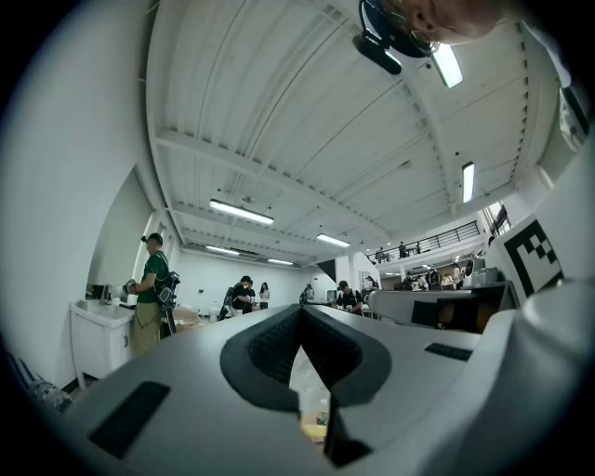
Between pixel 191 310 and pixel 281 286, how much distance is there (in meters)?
3.387

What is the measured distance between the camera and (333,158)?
173.8 cm

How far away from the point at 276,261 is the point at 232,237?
189.6cm

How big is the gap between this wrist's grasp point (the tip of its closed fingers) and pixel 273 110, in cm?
169.7

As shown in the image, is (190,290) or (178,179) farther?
(190,290)

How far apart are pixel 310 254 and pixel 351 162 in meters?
4.123

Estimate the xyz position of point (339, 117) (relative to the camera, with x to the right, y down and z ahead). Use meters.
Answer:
(0.441, -1.281, 1.205)

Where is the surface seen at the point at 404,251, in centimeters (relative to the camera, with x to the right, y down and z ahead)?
(398.0, 53.9, 452.8)

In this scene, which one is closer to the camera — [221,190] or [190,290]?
[221,190]

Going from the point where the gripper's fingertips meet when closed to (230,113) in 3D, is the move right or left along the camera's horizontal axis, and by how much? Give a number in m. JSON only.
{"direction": "left", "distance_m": 0.733}

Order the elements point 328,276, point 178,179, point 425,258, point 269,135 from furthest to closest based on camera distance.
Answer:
point 328,276 → point 425,258 → point 178,179 → point 269,135

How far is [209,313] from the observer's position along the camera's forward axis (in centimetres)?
426.1

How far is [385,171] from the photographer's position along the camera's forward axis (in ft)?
5.880

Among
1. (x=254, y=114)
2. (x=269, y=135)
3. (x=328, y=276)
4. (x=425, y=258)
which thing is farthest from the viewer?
(x=328, y=276)

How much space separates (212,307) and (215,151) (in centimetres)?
513.0

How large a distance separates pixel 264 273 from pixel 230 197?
12.121ft

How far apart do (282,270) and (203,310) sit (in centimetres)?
338.0

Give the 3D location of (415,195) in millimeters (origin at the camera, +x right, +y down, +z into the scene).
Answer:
(2317, -826, 2269)

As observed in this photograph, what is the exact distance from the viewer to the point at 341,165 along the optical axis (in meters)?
1.845

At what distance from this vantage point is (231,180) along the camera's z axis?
2.096 meters

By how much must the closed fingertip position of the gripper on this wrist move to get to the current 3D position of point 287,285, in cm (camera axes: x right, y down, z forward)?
(-43.7, 189.5, 531.4)

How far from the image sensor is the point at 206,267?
4.638 m

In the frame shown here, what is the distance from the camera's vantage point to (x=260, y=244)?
503.0 centimetres

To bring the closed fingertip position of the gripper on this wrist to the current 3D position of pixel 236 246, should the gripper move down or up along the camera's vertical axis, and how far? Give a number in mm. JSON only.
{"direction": "down", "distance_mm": 291}

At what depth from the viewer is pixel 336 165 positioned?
6.028 ft

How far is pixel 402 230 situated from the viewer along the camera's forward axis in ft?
12.056

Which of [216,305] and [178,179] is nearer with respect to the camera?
[178,179]
